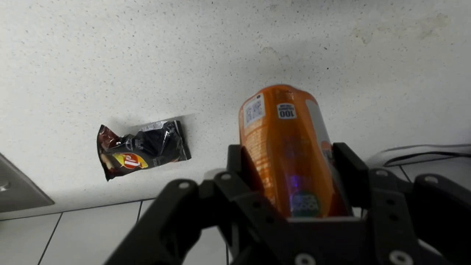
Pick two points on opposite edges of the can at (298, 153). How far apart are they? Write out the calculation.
True span: about 4.7 cm
Edge pixels: (249, 169), (330, 144)
Span in the image = sqrt((330 - 249)^2 + (169 - 144)^2) = 85 px
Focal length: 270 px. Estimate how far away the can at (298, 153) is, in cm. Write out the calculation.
Depth = focal length * true span / span in the image = 270 * 4.7 / 85 = 14.9 cm
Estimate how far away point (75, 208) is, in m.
0.657
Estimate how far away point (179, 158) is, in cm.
51.0
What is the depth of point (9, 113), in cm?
45.9
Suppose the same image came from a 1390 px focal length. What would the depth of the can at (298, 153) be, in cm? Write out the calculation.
Depth = focal length * true span / span in the image = 1390 * 4.7 / 85 = 76.9 cm
